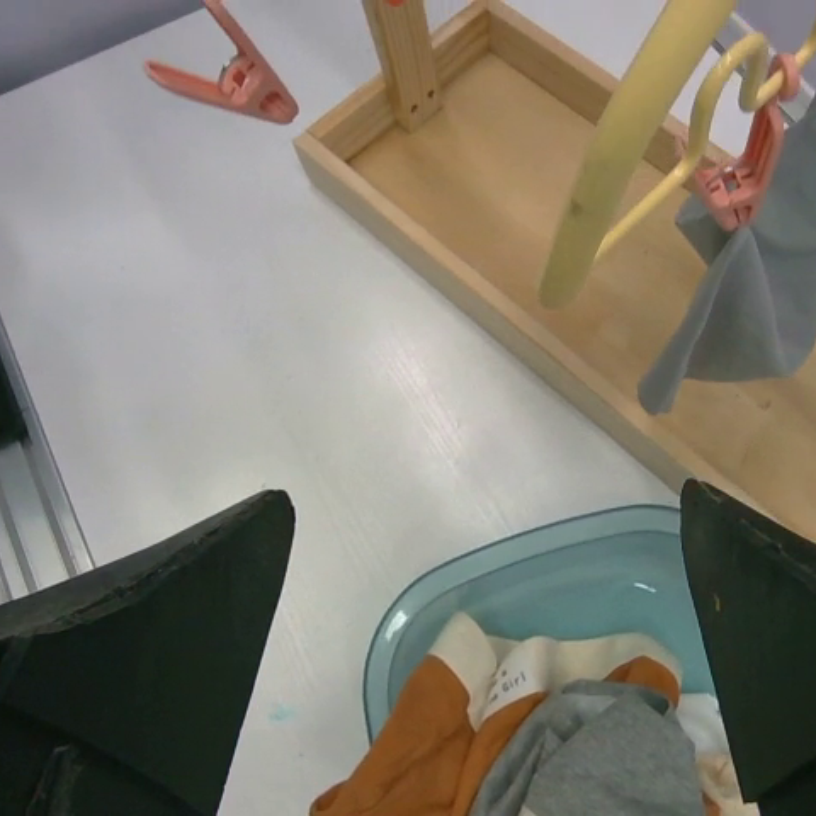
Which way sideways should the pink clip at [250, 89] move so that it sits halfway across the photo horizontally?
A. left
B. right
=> B. right
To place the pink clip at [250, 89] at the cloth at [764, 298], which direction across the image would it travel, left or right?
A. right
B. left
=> A. right
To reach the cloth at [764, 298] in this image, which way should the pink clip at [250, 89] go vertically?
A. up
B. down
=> B. down
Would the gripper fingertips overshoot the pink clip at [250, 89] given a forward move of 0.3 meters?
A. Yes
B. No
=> A. Yes
